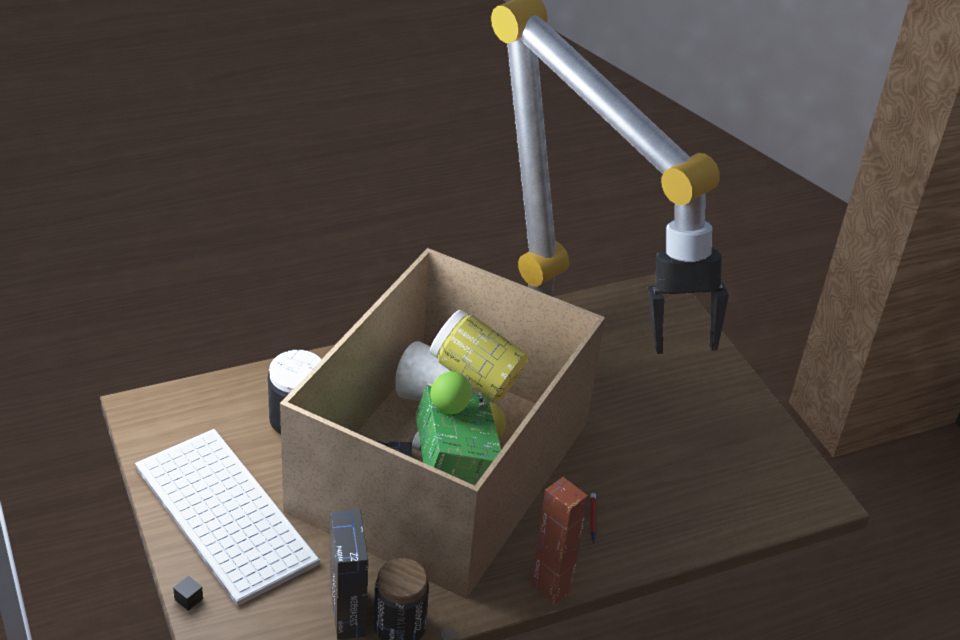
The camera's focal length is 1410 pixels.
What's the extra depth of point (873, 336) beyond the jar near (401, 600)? 1.45 m
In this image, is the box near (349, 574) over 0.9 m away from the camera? yes
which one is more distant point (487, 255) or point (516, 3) point (487, 255)
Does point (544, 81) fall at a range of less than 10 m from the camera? yes
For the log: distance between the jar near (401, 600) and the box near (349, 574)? 0.08 m
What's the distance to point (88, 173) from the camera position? 4.20 m
